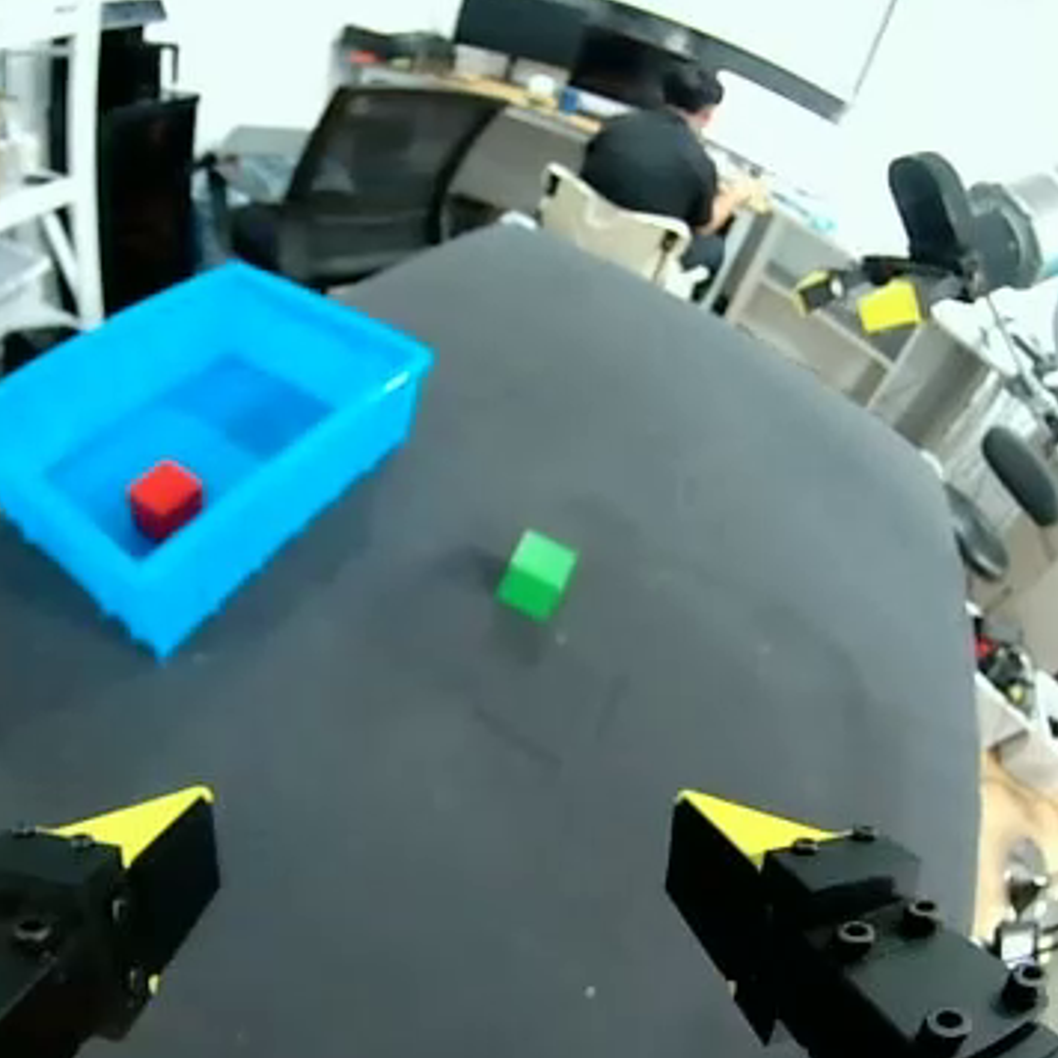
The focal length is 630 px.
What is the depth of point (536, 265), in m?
0.672
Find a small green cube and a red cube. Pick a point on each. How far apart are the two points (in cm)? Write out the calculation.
Small green cube: pixel (539, 572), depth ≈ 32.7 cm
Red cube: pixel (167, 494), depth ≈ 29.7 cm
Difference across the image ≈ 19.5 cm
Depth difference = 32.7 - 29.7 = 3.0 cm
Straight-line distance = sqrt(difference across the image^2 + depth difference^2) = sqrt(19.5^2 + 3.0^2) = 19.7 cm
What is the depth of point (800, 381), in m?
0.668
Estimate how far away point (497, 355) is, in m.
0.516
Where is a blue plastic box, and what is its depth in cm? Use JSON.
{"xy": [248, 378], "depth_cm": 41.2}
